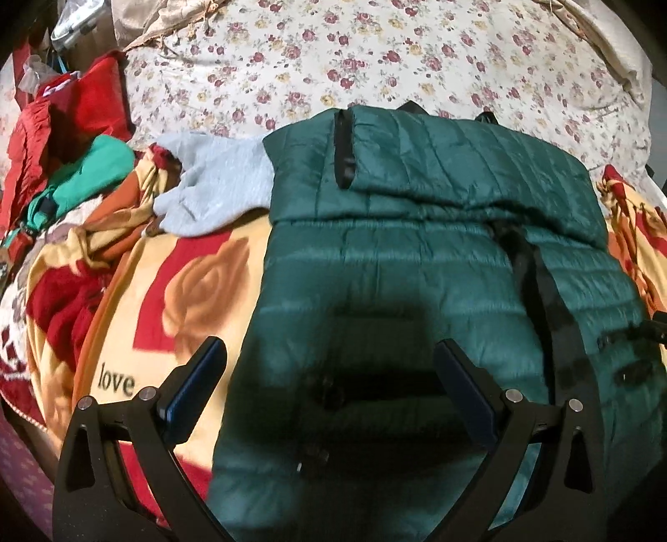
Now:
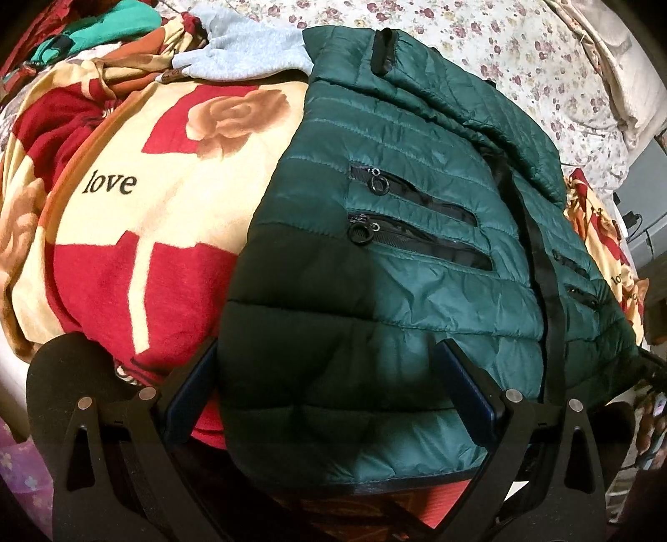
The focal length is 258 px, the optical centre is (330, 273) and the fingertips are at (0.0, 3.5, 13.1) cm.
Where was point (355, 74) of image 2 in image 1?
[315, 200]
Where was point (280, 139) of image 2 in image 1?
[232, 347]
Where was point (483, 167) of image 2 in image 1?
[499, 267]
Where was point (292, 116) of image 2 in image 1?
[248, 297]
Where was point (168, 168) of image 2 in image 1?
[154, 369]
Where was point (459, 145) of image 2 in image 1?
[462, 249]
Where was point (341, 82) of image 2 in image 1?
[301, 217]
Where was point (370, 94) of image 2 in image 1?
[340, 218]
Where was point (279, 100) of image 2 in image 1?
[243, 261]
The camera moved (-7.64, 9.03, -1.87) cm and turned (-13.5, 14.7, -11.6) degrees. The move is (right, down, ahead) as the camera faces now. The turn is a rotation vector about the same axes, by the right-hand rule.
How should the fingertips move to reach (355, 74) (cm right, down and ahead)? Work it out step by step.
Same point in image 1: (315, 200)
Lens distortion: too large to triangulate
Depth by eye ≈ 22.0 cm
Right of the camera ≈ 2.8 cm
Down from the camera ≈ -21.9 cm
From the fingertips = (right, down, depth) − fingertips = (2.8, -21.9, 22.0) − (0.0, 3.5, 13.1) = (2.8, -25.4, 8.9) cm
Between the fingers? no
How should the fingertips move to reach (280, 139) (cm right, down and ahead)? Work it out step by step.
Same point in image 1: (232, 347)
Lens distortion: noticeable, but triangulation still works here
Without the rotation = (232, 347) rotated by (13.5, -14.7, 11.6) degrees = (142, 260)
Parallax in x = 142 − 280 = -138 px
Pixels from centre = 142 − 330 = -188 px
Depth = (focal length × move right − pixels from centre × move ahead) / parallax = (258 × (-7.64) − (-188) × (-1.87)) / (-138) = (-1971.12 − 351.56) / (-138) = -2322.68 / (-138) = 16.8 cm
Right of the camera ≈ -3.6 cm
Down from the camera ≈ -9.8 cm
From the fingertips = (right, down, depth) − fingertips = (-3.6, -9.8, 16.8) − (0.0, 3.5, 13.1) = (-3.6, -13.3, 3.7) cm
Between the fingers? no
